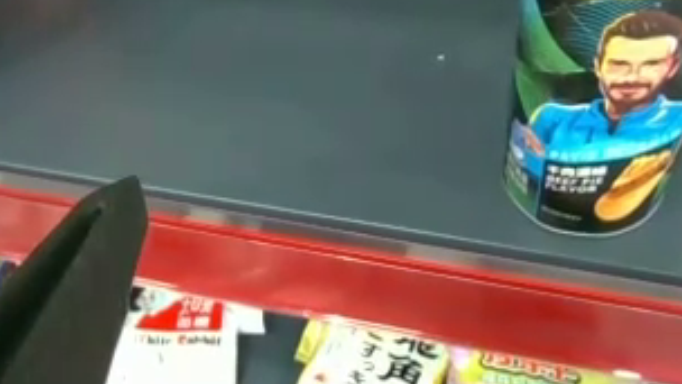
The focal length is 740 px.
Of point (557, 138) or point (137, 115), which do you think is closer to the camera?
point (557, 138)

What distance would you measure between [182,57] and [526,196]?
19.8 cm

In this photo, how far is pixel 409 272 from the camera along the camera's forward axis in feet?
0.995

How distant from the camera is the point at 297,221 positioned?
1.047 feet

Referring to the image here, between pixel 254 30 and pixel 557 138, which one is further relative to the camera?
pixel 254 30

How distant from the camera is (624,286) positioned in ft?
0.930

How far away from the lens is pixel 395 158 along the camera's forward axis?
1.092ft

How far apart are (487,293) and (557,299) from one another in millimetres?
27

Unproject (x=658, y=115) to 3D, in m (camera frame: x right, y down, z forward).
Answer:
(0.103, -0.025, 0.241)

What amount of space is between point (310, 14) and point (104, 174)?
13.9 cm

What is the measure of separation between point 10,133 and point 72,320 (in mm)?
306

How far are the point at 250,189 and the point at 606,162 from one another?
0.496 feet

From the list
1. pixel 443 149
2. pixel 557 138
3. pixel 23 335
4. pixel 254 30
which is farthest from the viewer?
pixel 254 30

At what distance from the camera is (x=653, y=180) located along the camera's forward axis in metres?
0.273

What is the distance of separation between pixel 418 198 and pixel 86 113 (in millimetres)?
175

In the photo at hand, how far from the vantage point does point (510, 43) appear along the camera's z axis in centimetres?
37.2

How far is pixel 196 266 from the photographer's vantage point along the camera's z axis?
336 mm

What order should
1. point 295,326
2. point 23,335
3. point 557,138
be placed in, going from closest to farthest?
point 23,335
point 557,138
point 295,326

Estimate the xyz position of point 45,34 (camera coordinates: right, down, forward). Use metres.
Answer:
(-0.162, -0.086, 0.421)

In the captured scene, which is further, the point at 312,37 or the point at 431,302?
the point at 312,37

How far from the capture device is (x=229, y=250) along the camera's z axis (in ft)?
1.066

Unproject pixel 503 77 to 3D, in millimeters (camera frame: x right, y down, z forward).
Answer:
(77, -54, 357)

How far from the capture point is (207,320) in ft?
2.392
